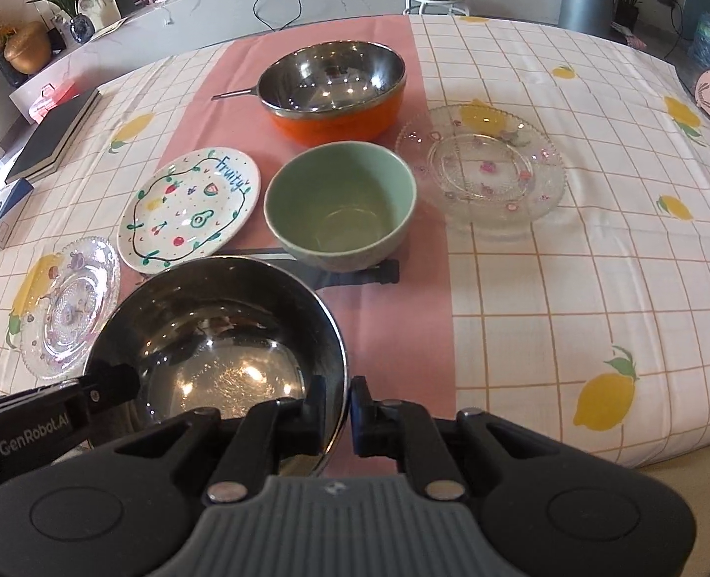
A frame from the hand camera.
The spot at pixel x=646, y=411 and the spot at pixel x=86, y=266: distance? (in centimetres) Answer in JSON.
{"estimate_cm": 48.4}
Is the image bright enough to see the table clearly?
Yes, the scene is well lit and the table is clearly visible.
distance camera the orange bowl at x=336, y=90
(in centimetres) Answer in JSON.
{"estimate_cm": 29.8}
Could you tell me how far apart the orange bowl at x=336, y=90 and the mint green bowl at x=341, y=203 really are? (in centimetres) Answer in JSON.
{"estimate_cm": 11.9}
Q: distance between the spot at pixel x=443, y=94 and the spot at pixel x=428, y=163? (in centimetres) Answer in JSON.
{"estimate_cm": 11.9}
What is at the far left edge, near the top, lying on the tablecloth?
A dark-covered book
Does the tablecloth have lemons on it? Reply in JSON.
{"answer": "yes"}
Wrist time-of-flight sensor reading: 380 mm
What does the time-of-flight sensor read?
380 mm
